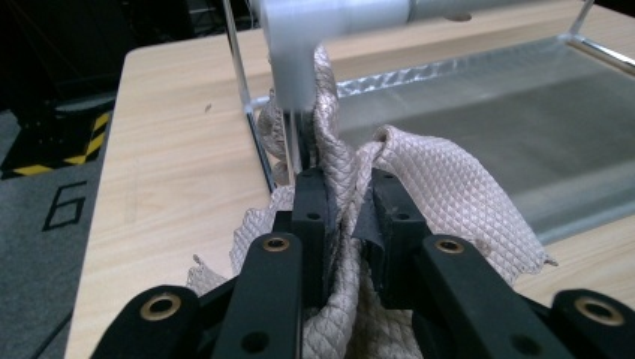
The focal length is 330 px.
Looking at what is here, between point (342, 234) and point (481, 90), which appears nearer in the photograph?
point (342, 234)

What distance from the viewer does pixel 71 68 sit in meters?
1.421

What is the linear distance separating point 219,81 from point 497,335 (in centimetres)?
44.6

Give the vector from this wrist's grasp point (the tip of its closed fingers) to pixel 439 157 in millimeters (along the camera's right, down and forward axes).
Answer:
(35, -10, 7)

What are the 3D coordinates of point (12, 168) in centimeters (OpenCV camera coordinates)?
(-115.9, -4.4, 122.7)

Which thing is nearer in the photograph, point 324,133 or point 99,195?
point 324,133

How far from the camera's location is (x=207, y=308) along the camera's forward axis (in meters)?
0.066

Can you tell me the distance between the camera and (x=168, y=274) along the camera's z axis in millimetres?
240

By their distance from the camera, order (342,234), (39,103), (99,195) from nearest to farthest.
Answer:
(342,234) → (99,195) → (39,103)

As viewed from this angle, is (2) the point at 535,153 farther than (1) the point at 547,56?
No

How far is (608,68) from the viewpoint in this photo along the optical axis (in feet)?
1.404

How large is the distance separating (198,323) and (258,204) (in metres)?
0.226

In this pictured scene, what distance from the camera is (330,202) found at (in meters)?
0.096

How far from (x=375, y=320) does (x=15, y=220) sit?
4.622ft

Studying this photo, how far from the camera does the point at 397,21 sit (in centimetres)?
8.4

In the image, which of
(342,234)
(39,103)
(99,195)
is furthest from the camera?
(39,103)

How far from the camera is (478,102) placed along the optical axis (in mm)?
379

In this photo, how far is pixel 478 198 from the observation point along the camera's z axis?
4.71 inches

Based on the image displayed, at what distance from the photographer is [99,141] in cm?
133.2

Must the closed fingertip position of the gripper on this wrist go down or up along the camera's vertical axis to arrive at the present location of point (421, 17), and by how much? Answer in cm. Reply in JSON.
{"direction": "up", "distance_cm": 4.5}

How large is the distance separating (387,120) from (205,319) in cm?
32.5

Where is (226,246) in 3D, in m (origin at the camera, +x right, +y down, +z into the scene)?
(-0.071, 0.052, 0.255)

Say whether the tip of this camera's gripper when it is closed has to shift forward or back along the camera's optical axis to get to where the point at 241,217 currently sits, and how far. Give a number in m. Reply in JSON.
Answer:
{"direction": "forward", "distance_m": 0.163}

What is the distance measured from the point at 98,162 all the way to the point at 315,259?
57.31 inches

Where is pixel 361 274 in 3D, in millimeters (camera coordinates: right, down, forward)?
(13, 27, 94)

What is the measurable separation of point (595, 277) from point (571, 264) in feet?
0.050

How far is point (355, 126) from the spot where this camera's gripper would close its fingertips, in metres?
0.251
